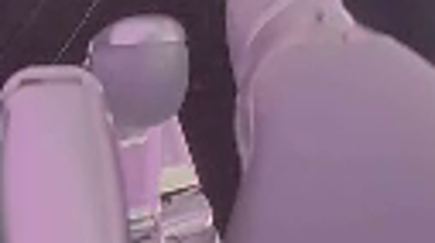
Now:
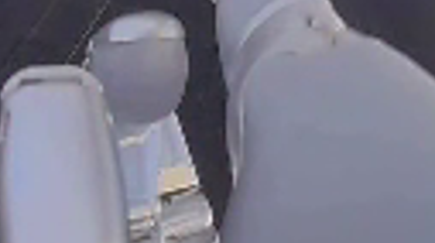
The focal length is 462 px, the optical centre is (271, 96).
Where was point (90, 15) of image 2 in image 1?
[87, 3]
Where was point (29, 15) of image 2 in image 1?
[25, 4]
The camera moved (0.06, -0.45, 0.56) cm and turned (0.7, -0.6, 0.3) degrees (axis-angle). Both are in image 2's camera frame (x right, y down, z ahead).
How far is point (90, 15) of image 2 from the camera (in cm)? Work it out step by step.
Same point in image 1: (87, 3)
Lens distortion: too large to triangulate
Estimated depth ≈ 77.8 cm
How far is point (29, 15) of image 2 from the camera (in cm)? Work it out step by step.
Same point in image 1: (25, 4)
Lens distortion: too large to triangulate
Estimated depth ≈ 71.2 cm
